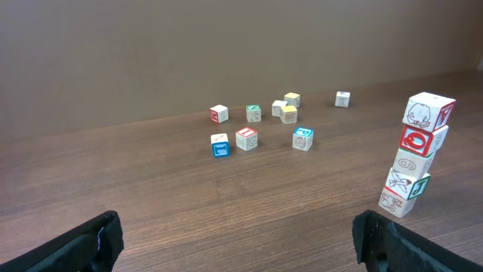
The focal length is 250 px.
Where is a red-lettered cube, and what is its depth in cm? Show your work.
Position in the image: (421, 142)
Endpoints: (424, 131), (424, 156)
Size in pixels = 156 - 131 = 25 px
True size ≈ 2.7 cm
Depth = focal length * true size / size in pixels = 250 * 2.7 / 25 = 27.0 cm
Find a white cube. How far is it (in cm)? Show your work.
Position in the image: (430, 106)
Endpoints: (422, 129), (434, 94)
Size in pixels = sqrt((434 - 422)^2 + (129 - 94)^2) = 37 px
True size ≈ 3.8 cm
Depth = focal length * true size / size in pixels = 250 * 3.8 / 37 = 25.7 cm
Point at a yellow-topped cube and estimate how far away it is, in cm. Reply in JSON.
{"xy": [292, 97], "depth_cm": 59.8}
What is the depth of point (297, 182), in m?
0.369
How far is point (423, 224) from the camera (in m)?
0.293
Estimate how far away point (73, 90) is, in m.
0.527
